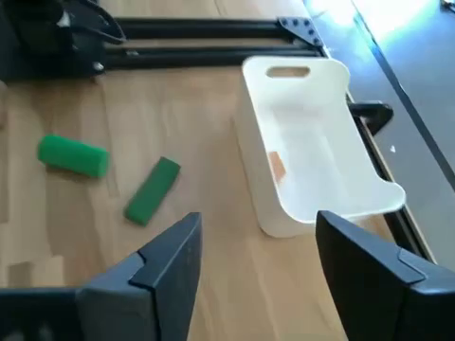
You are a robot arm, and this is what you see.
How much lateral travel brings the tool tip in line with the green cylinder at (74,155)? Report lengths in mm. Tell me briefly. Just about 170 mm to the left.
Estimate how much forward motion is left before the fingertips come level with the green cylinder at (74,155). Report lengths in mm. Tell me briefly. Roughly 196 mm ahead of the tips.
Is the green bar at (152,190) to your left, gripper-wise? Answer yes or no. Yes
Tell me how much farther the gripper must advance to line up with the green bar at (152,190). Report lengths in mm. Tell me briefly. Roughly 197 mm.
